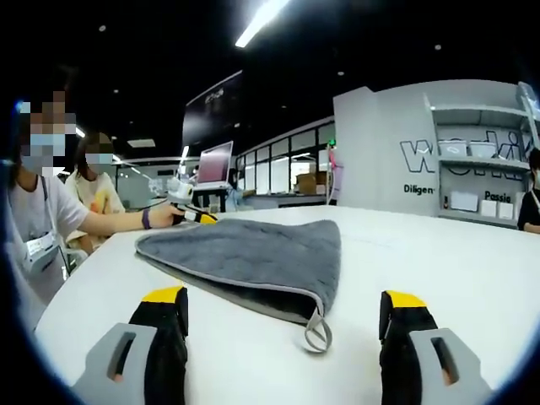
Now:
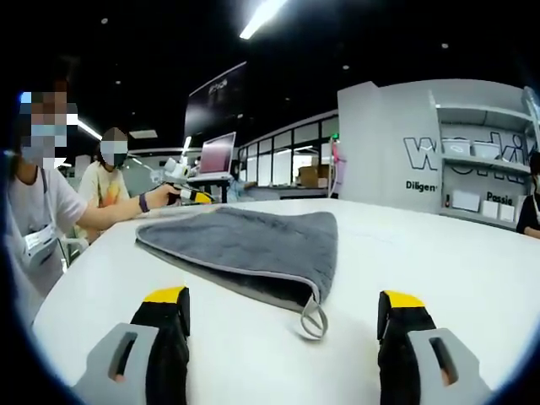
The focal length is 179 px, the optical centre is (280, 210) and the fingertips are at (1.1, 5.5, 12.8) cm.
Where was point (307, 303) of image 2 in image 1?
[311, 317]
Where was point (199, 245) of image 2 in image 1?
[200, 256]
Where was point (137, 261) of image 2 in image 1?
[136, 273]
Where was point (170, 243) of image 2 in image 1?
[171, 255]
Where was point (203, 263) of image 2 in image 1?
[204, 276]
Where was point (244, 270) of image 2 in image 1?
[246, 283]
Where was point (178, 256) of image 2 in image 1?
[179, 268]
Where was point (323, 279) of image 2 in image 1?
[327, 291]
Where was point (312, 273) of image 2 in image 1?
[316, 285]
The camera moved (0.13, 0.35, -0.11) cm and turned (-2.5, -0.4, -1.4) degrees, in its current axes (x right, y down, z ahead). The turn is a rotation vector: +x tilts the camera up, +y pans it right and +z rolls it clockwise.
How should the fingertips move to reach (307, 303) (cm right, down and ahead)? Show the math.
Match in image 1: (311, 317)
Lens distortion: too large to triangulate
Estimated depth ≈ 13.3 cm
Right of the camera ≈ 2.2 cm
Down from the camera ≈ 7.6 cm
From the fingertips = (right, down, depth) − fingertips = (2.2, 7.6, 13.3) − (1.1, 5.5, 12.8) = (1.1, 2.1, 0.5) cm
If I closed now, would that point be between the fingertips? no
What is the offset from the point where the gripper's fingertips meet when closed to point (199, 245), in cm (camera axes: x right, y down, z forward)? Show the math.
Match in image 1: (200, 256)
Lens distortion: small
With the camera's turn undone = (200, 256) rotated by (2.5, 0.4, 1.4) degrees = (201, 246)
Shift in x = 201 − 199 = 2 px, too small to triangulate
Estimated depth ≈ 23.0 cm
Right of the camera ≈ -11.4 cm
Down from the camera ≈ 4.8 cm
From the fingertips = (right, down, depth) − fingertips = (-11.4, 4.8, 23.0) − (1.1, 5.5, 12.8) = (-12.5, -0.7, 10.2) cm
If I closed now, would that point be between the fingertips? no
